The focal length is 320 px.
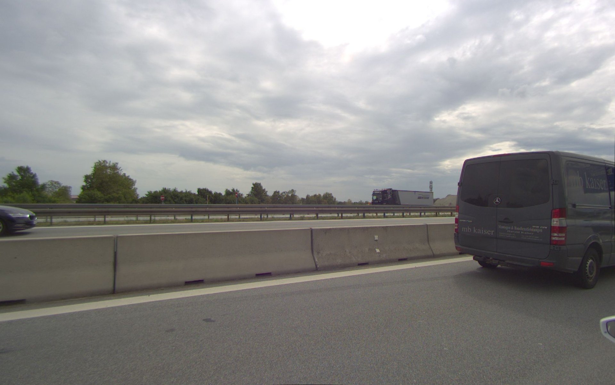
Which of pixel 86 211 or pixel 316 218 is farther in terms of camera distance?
pixel 316 218

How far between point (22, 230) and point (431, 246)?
1371cm

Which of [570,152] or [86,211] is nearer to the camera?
[570,152]

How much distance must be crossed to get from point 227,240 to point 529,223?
192 inches

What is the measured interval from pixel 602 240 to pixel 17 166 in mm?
101027

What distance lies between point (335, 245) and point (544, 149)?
407 centimetres

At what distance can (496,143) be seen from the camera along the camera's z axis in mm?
4846

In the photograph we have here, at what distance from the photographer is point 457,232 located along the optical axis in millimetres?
5235

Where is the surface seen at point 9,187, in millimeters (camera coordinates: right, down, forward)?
(-69550, -1566, 73119)

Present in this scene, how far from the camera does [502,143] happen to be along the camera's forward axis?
4786mm

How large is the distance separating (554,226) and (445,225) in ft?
5.18

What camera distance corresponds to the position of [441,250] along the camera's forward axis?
18.1 ft

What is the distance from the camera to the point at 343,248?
7.00m

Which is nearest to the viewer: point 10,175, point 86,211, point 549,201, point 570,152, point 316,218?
point 549,201

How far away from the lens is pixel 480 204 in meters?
4.87

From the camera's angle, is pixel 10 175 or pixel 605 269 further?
pixel 10 175

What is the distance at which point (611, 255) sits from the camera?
20.4ft

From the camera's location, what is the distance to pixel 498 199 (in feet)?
15.4

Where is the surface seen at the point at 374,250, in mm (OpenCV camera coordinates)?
(1516, 1250, 7346)

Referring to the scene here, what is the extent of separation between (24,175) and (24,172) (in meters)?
2.58

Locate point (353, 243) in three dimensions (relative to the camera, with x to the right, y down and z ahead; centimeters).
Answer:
(98, 104, 712)

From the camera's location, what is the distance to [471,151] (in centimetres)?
512

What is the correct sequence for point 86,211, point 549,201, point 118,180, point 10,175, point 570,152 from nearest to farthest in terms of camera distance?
point 549,201
point 570,152
point 86,211
point 118,180
point 10,175
